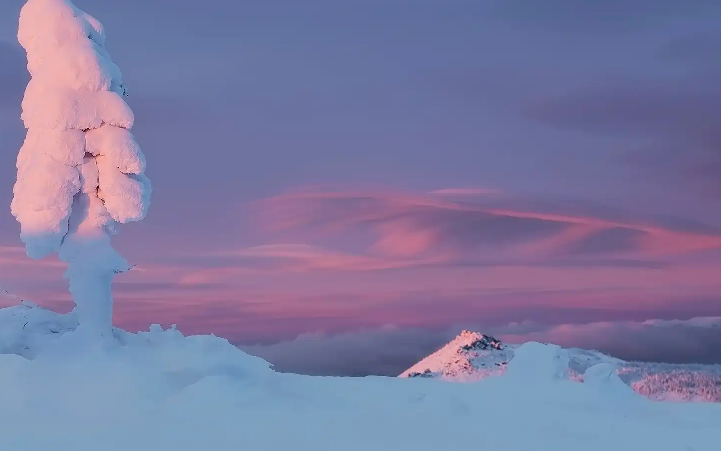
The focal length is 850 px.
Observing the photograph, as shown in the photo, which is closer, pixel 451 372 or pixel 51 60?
pixel 51 60

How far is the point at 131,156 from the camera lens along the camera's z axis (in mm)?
17679

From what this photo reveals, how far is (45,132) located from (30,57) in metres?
1.86

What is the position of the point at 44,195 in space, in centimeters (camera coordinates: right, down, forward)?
(-641, -60, 1726)

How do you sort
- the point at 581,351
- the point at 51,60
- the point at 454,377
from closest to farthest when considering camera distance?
1. the point at 51,60
2. the point at 454,377
3. the point at 581,351

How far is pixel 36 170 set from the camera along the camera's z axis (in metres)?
17.4

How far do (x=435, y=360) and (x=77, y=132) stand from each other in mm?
14161

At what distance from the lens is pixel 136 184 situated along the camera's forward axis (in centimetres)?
1785

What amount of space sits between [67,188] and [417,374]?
1226 centimetres

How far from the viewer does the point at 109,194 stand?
58.3 feet

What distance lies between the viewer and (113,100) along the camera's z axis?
1771 centimetres

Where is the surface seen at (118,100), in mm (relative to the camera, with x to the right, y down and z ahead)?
(-5060, -2605, 17775)

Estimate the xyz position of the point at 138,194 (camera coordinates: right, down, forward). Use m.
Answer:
(-4.66, -0.64, 17.82)

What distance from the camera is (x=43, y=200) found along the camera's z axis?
17.3 meters

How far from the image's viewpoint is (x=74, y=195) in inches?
702

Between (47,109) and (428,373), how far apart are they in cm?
1323

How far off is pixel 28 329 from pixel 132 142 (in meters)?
4.45

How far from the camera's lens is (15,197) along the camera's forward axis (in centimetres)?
1800

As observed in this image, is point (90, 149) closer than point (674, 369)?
Yes

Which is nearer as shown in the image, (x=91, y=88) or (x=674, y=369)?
(x=91, y=88)

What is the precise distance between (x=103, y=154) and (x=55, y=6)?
128 inches

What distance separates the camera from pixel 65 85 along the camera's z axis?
17540mm

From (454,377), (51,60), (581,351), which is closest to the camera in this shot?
(51,60)
